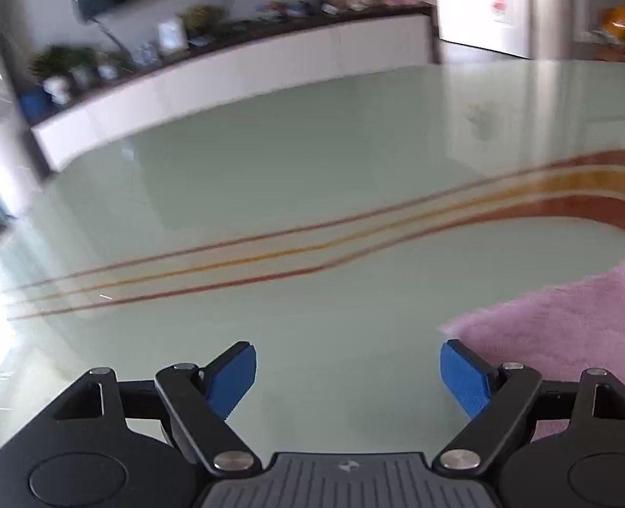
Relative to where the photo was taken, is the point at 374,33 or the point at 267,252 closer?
the point at 267,252

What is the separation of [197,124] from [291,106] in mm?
127

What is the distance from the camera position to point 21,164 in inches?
63.30

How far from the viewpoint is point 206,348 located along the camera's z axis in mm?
197

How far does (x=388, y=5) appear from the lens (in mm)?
1362

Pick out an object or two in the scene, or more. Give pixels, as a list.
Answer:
- green glass table (292, 169)

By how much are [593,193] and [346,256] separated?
18.6 cm

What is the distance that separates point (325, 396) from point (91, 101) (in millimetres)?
1831

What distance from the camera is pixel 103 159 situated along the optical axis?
1.523 feet

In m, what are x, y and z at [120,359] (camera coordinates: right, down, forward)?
(-0.115, 0.062, 0.202)

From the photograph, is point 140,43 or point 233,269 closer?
point 233,269

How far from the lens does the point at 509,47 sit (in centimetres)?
200.5

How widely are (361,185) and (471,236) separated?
0.094m

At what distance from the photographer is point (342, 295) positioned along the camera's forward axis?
20.5cm

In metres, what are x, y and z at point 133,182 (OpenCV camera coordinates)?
(-0.192, -0.076, 0.376)

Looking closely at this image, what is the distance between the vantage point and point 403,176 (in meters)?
0.276

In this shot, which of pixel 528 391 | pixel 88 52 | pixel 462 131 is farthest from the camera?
pixel 88 52

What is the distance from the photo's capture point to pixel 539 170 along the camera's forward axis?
0.829 ft
